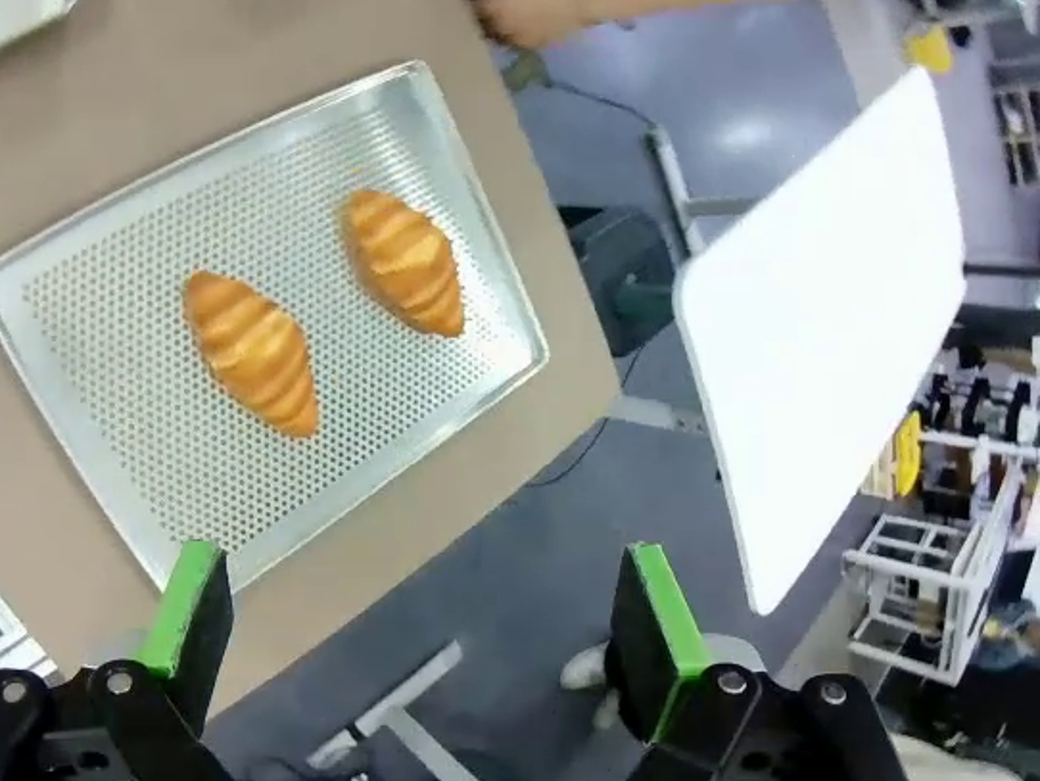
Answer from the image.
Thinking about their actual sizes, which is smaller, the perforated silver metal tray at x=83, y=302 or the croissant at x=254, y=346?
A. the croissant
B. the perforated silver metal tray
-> A
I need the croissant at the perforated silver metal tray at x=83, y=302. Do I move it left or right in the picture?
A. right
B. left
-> B
